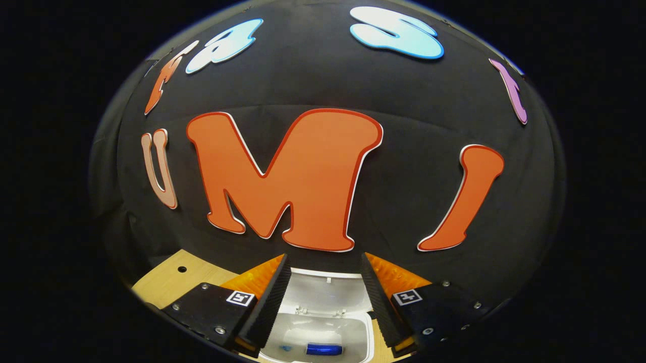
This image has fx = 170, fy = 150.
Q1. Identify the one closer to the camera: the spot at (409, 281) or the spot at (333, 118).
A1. spot at (409, 281)

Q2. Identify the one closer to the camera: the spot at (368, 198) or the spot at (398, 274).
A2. spot at (398, 274)

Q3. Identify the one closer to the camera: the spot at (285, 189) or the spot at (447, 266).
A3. spot at (285, 189)

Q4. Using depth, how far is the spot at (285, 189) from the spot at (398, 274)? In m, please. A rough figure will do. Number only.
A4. 0.20

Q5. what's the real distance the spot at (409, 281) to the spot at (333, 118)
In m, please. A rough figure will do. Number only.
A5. 0.22

